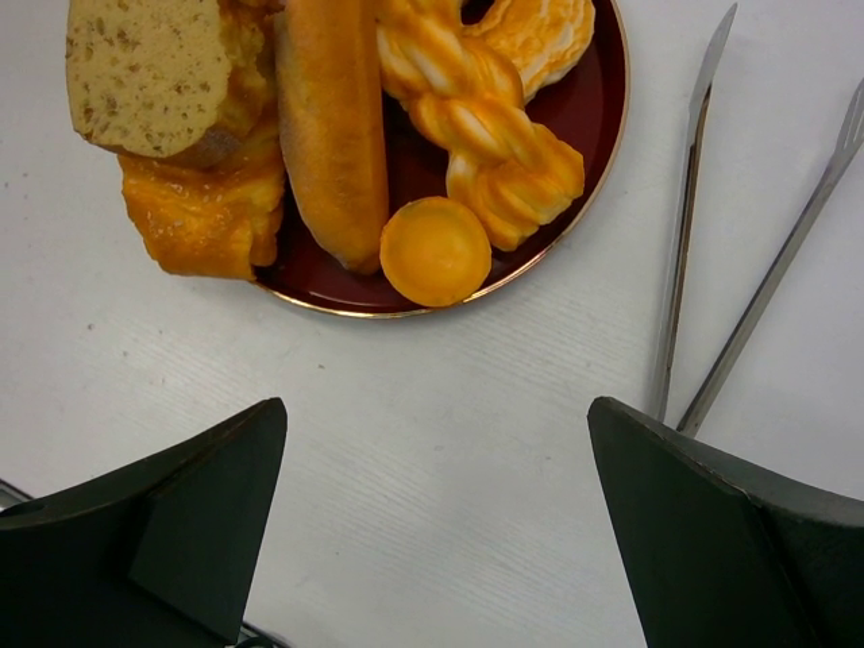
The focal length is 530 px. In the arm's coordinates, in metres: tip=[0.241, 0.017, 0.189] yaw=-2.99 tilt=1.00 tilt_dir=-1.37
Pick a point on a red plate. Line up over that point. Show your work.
Red plate: at (583, 108)
Where the gripper would land: (466, 396)
Error right in the picture ~ 0.076 m
Error up in the picture ~ 0.183 m
Picture right, in the arm's axes = (cos(yaw), sin(yaw)) = (cos(-2.99), sin(-2.99)) = (-0.989, -0.151)
Picture up, in the arm's axes = (-sin(yaw), cos(yaw)) = (0.151, -0.989)
Move = error right * picture right + error up * picture up = 0.076 * (-0.989, -0.151) + 0.183 * (0.151, -0.989) = (-0.048, -0.192) m
New position = tip + move = (0.241, 0.017) + (-0.048, -0.192) = (0.193, -0.175) m
Length of the move = sqrt((-0.048)**2 + (-0.192)**2) = 0.198 m
Lined up to begin with (within 0.02 m)? 0.198 >= 0.02, so no
